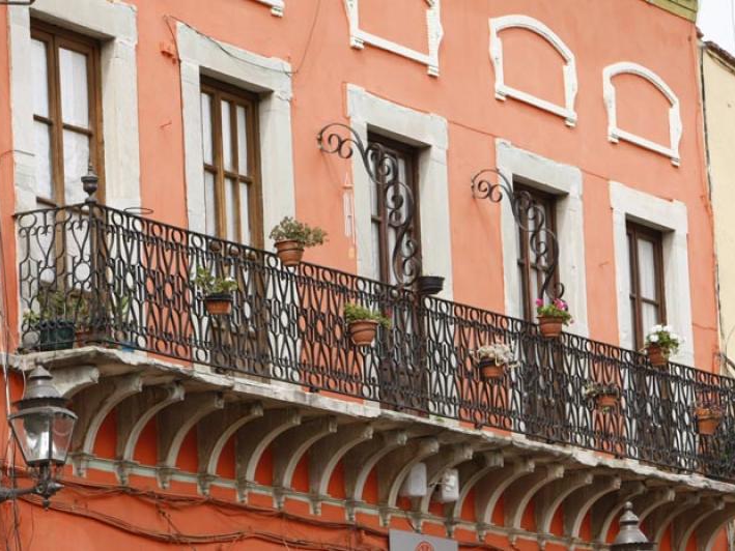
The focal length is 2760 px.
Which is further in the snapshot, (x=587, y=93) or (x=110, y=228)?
(x=587, y=93)

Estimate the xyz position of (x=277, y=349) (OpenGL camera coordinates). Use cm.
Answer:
(-66, -54, -2011)

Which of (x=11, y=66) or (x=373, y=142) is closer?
(x=11, y=66)

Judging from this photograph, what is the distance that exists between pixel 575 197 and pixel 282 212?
437 cm

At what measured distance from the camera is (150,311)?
62.3 ft

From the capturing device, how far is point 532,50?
24607 millimetres

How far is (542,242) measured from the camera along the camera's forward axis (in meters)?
24.5

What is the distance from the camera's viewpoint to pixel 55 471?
18065 mm

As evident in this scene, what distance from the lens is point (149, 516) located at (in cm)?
1930

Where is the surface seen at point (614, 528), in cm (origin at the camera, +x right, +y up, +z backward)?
(219, -225, -2447)

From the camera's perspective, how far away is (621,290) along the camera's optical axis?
25231mm

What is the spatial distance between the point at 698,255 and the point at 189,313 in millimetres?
8361

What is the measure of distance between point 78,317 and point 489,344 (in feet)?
16.3

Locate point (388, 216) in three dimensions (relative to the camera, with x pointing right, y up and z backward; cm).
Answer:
(17, 48, -2262)

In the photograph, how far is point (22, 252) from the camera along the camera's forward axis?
1866 cm

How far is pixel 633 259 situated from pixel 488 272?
106 inches

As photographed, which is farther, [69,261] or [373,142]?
[373,142]

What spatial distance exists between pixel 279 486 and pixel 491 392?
2509 millimetres

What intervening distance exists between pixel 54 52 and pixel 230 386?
272 cm

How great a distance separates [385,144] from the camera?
22.8m

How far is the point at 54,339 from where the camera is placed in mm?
18331
